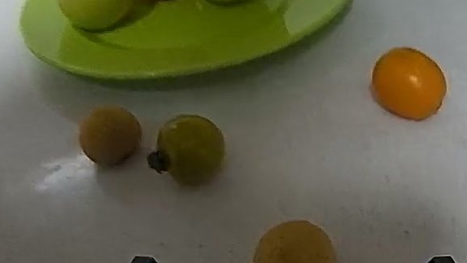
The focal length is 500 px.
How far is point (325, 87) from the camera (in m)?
0.252
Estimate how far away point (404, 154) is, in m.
0.217
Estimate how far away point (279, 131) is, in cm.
22.9
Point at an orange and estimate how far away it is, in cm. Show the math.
Location: (408, 81)
Opposite edges: (374, 66), (442, 100)
Span in the image = √((442 − 374)² + (100 − 66)²) = 76 px
Actual span ≈ 3.5 cm
Depth = focal length × actual span / span in the image = 500 × 3.5 / 76 = 23.0 cm
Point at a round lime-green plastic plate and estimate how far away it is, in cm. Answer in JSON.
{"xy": [178, 37], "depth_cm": 28.1}
